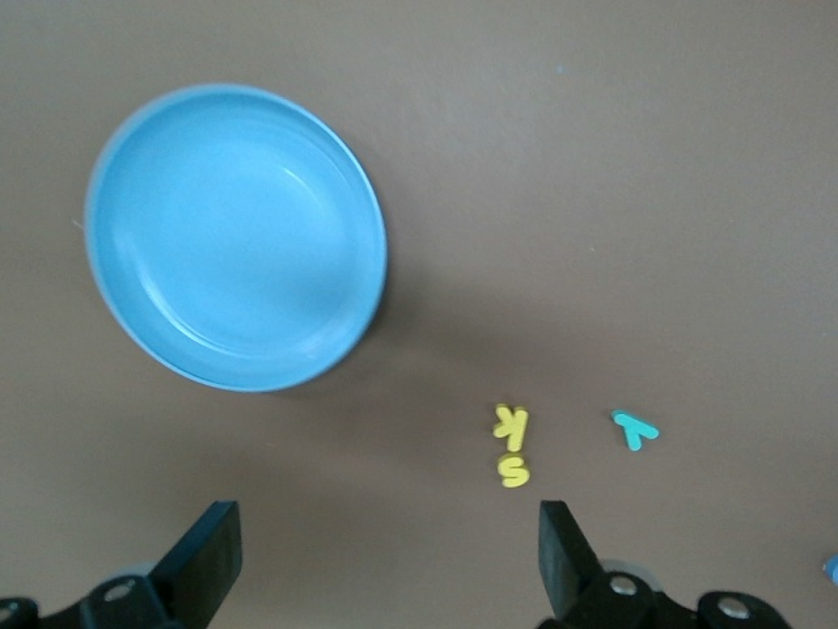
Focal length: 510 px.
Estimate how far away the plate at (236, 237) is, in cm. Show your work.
Actual size ≈ 19.8 cm
Opposite edges: (236, 87), (236, 391)
Size in pixels = 391 − 87 = 304 px
Distance = focal length × actual size / size in pixels = 510 × 19.8 / 304 = 33.2 cm
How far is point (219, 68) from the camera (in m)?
0.33
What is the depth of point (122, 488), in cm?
40.8
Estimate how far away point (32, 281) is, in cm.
37.1
